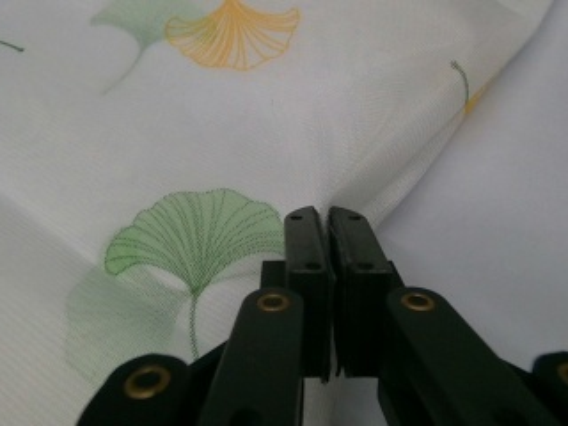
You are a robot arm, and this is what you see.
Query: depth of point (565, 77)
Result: 16.4 centimetres
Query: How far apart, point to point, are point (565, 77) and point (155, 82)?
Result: 17.8 centimetres
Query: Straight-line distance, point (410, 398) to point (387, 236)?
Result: 6.1 centimetres
